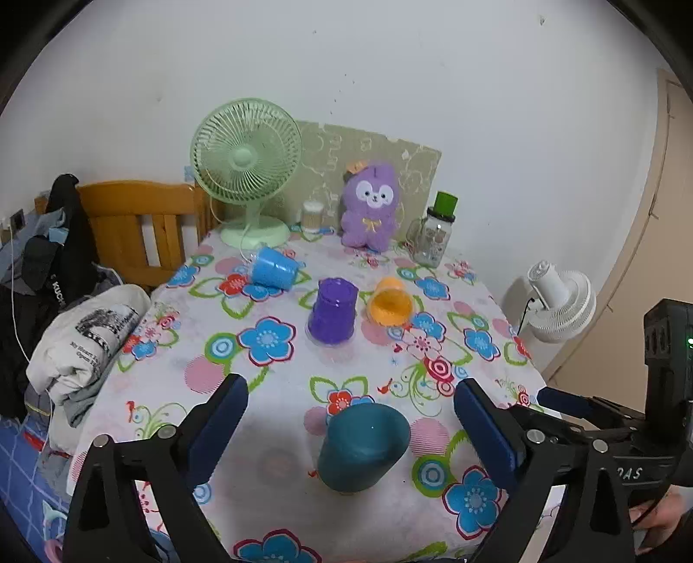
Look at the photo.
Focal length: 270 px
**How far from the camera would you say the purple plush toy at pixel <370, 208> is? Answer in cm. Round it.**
about 60 cm

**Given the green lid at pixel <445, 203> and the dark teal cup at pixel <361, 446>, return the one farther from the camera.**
the green lid

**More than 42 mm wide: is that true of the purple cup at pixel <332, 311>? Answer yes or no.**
yes

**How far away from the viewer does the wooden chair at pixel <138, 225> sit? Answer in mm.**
about 628 mm

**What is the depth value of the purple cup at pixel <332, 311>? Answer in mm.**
about 350 mm

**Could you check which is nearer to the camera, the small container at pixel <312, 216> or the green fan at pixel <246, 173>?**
the green fan

